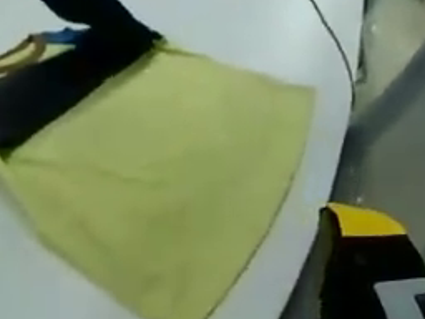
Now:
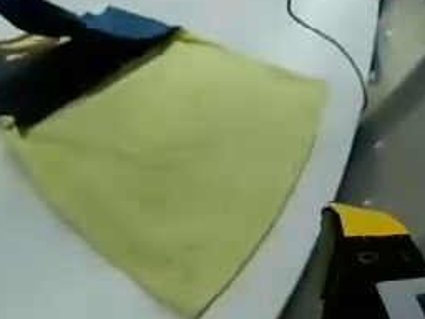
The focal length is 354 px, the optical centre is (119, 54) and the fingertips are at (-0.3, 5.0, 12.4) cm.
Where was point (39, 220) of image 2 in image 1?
[24, 247]
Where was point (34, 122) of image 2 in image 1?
[16, 145]
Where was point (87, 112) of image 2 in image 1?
[70, 131]
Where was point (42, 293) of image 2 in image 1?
out of view
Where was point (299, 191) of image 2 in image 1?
[290, 202]
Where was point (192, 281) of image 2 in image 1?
[183, 301]
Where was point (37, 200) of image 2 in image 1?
[22, 226]
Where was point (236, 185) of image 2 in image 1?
[225, 199]
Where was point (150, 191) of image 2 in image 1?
[137, 210]
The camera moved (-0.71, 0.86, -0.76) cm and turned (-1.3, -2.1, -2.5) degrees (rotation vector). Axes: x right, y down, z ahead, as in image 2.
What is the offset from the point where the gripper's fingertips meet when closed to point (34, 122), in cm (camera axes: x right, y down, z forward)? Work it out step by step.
In image 1: (16, 145)
Lens distortion: small
Without the rotation = (16, 145) rotated by (1.3, 2.1, 2.5) degrees = (27, 131)
Shift in y = 131 − 122 = 9 px, too small to triangulate
Depth by eye ≈ 36.3 cm
Right of the camera ≈ -9.1 cm
Down from the camera ≈ 7.2 cm
Offset = (right, down, depth) − fingertips = (-9.1, 7.2, 36.3) − (-0.3, 5.0, 12.4) = (-8.8, 2.2, 23.9) cm
Between the fingers? no
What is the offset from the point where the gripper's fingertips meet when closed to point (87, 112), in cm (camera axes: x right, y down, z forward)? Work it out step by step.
In image 1: (70, 131)
Lens distortion: small
Without the rotation = (70, 131) rotated by (1.3, 2.1, 2.5) degrees = (80, 120)
Shift in y = 120 − 112 = 8 px, too small to triangulate
Depth by eye ≈ 38.4 cm
Right of the camera ≈ -3.6 cm
Down from the camera ≈ 6.4 cm
Offset = (right, down, depth) − fingertips = (-3.6, 6.4, 38.4) − (-0.3, 5.0, 12.4) = (-3.3, 1.4, 26.0) cm
Between the fingers? no
